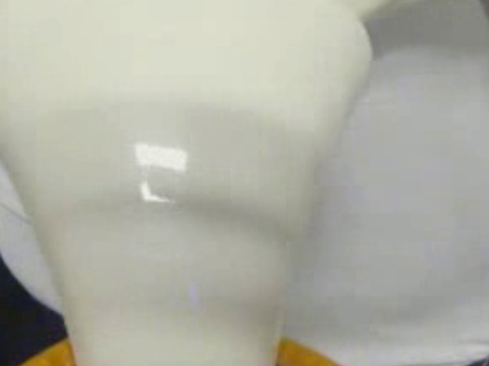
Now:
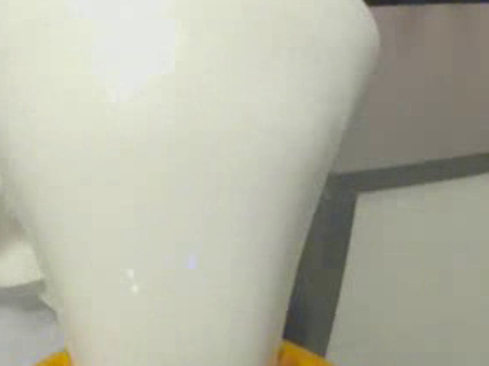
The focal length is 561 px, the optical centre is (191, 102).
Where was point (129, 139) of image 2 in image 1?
moved
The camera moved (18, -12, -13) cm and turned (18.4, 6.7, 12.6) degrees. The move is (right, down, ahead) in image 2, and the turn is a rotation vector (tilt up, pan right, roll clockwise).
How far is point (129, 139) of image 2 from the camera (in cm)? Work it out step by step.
In image 1: it moved, so can't triangulate
Estimated depth ≈ 10.2 cm
